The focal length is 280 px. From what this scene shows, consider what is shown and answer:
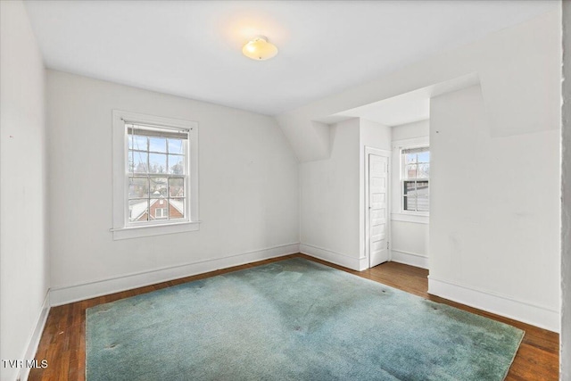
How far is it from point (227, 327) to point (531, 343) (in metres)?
2.63

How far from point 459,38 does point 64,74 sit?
407 cm

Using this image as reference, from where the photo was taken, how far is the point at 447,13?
2088mm

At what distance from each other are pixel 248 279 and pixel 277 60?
278 centimetres

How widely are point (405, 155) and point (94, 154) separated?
4.55 metres

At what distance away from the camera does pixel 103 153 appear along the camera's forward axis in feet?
11.0

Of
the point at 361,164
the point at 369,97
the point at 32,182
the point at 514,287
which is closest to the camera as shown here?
the point at 32,182

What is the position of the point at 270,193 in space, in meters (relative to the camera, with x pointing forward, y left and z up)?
(4.95, 0.26, -0.05)

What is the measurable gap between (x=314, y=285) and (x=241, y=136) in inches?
102

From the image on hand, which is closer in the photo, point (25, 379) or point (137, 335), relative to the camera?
point (25, 379)

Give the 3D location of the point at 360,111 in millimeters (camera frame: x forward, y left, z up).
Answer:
(3926, -1073, 1117)

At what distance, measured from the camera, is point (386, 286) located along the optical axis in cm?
356

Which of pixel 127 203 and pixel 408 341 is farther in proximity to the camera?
pixel 127 203

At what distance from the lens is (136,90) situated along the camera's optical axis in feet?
11.7

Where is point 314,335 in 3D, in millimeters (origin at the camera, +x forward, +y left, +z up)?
(2453, -258, -1285)

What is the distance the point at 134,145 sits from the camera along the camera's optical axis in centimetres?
362

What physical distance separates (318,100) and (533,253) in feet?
10.0

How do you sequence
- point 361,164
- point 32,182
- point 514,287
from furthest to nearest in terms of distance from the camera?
1. point 361,164
2. point 514,287
3. point 32,182

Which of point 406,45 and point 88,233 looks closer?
point 406,45

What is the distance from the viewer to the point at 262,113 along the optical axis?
4.79 metres

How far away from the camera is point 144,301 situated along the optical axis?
3.14m

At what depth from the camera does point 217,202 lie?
430cm

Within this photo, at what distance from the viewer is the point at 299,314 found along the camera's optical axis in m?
2.83
